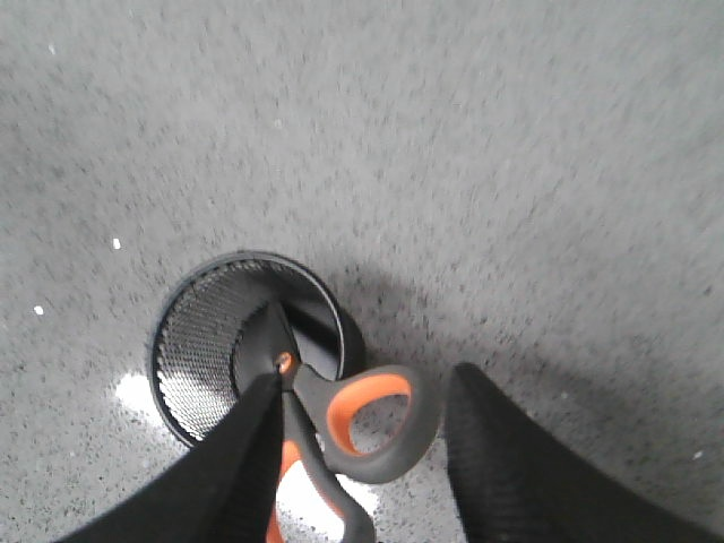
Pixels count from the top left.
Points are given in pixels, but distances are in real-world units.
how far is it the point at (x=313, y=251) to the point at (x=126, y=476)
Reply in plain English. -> About 17.0 centimetres apart.
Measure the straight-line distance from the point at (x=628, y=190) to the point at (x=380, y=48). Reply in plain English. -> ~18.0 centimetres
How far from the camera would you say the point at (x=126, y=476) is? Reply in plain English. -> The camera is 32.5 centimetres from the point at (x=126, y=476).
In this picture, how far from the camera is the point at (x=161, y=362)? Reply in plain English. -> It's about 24.6 centimetres away.
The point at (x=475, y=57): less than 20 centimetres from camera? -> no
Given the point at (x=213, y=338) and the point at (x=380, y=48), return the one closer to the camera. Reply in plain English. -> It looks like the point at (x=213, y=338) is nearer.
